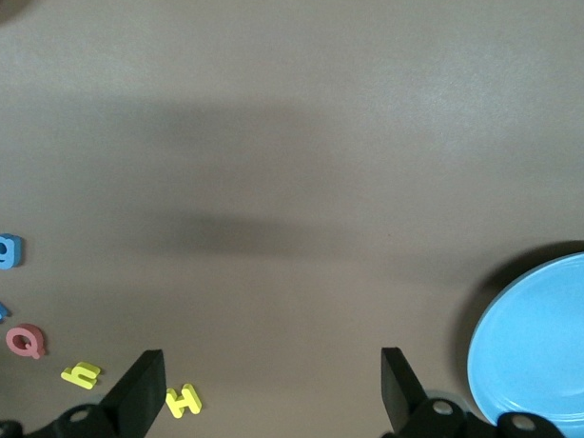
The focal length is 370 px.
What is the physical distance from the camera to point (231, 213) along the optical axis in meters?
0.315

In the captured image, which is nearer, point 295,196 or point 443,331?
point 295,196

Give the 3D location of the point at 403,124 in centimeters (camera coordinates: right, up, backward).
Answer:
(8.7, 7.3, -28.3)

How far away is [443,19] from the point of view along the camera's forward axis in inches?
10.25

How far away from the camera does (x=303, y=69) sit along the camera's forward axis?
27.8 centimetres

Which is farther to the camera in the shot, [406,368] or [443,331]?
[443,331]

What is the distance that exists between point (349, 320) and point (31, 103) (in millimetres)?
327

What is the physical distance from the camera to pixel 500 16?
0.841 feet

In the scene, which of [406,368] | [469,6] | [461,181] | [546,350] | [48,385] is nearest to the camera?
[406,368]

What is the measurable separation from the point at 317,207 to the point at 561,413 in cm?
29.7

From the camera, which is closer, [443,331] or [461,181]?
[461,181]

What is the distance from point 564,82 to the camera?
0.265 metres

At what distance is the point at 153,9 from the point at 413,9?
19.1cm

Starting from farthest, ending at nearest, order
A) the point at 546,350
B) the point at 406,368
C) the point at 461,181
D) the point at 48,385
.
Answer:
the point at 48,385
the point at 546,350
the point at 461,181
the point at 406,368

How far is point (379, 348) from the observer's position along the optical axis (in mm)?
340

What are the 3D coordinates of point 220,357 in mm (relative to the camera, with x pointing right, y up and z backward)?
(-70, -135, -358)

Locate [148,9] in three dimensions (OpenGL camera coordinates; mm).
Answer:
(-107, 157, -276)

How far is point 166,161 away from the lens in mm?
308

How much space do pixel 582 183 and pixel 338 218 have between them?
194mm

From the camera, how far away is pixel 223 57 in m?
0.281

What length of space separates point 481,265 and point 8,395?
49.6 centimetres

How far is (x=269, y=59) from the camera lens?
278 millimetres

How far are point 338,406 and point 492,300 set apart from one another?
0.179 m
